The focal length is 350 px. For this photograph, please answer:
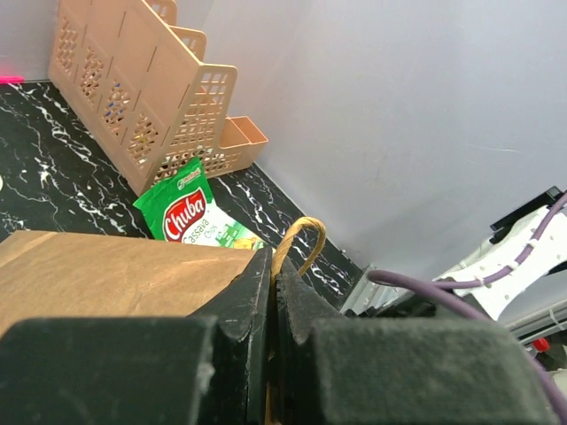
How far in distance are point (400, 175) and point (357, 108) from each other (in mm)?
174

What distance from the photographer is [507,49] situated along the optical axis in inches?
23.13

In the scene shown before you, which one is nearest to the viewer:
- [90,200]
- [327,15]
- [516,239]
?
[516,239]

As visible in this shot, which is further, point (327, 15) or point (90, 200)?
point (327, 15)

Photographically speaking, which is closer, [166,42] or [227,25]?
[166,42]

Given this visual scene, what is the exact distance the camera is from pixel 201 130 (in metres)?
0.58

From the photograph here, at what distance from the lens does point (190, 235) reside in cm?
58.8

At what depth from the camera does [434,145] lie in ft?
2.29

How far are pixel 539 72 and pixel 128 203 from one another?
73.1 centimetres

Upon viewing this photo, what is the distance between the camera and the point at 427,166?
720 millimetres

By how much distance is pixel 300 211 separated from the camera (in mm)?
863

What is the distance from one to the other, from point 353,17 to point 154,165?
0.49 meters

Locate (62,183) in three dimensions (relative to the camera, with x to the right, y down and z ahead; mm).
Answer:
(-340, -49, 544)

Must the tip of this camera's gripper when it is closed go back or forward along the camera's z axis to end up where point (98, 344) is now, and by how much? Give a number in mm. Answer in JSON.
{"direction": "back", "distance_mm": 118}

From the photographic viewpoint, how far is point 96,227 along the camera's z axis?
530mm

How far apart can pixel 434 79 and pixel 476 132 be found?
129 millimetres

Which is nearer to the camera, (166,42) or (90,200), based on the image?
(166,42)

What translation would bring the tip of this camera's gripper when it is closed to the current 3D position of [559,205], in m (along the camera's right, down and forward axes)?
(0.323, -0.029, 0.240)

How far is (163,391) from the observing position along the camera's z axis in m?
0.03

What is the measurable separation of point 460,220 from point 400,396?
79.2cm

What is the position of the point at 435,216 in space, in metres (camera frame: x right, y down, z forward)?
(0.343, 0.003, 0.749)

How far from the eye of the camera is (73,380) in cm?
2.9

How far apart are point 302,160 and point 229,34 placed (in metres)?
0.36

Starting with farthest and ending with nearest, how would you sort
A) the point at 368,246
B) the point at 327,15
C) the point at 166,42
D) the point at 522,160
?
the point at 368,246
the point at 327,15
the point at 522,160
the point at 166,42

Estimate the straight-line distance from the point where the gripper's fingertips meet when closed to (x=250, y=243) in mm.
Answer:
502

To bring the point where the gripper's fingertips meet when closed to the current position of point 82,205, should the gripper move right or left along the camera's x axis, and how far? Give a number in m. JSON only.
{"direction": "left", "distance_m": 0.303}

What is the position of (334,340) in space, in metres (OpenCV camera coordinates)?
(0.005, 0.011, 0.031)
